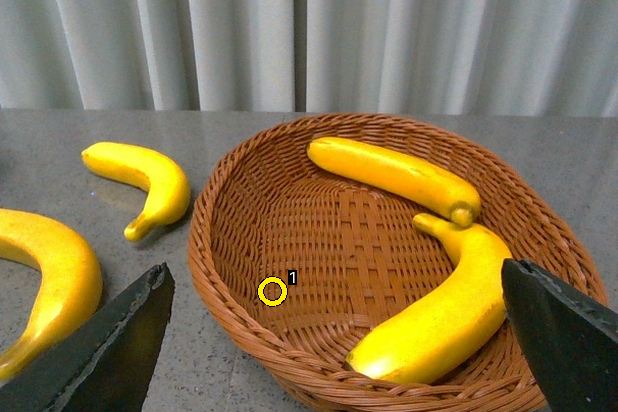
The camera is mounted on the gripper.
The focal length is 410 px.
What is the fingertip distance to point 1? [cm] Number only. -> 20
